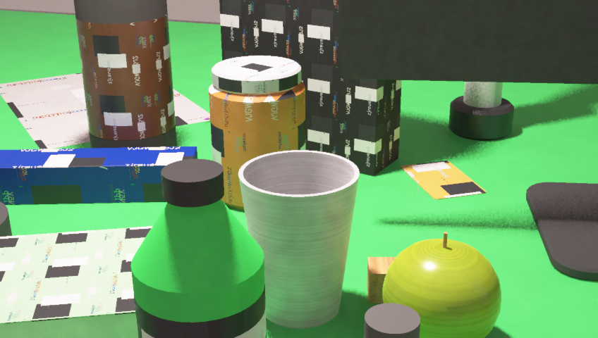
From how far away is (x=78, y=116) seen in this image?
0.967 metres

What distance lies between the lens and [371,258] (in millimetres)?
579

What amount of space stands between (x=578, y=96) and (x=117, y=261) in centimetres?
69.5

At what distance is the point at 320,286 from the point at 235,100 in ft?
0.695

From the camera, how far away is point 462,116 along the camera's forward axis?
34.39 inches

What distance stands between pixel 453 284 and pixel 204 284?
0.174 meters

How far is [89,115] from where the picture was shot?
0.780m

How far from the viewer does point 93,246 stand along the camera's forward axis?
1.932 feet

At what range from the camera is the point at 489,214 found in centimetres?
70.2

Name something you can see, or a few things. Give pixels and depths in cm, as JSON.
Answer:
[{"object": "cup", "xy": [300, 230], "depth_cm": 50.0}, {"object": "bottle", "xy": [198, 263], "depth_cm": 37.2}]

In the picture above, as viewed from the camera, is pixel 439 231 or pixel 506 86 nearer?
pixel 439 231

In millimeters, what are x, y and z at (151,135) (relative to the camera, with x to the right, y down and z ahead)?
(-146, -33, 778)

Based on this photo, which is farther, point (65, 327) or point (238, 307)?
point (65, 327)

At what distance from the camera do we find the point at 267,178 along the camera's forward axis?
0.556 m

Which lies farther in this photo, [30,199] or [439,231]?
[30,199]

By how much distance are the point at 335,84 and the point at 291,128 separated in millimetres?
104

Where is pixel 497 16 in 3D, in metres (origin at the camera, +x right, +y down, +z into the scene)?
(0.153, -0.117, 0.605)

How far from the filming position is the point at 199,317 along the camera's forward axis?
37.5 cm
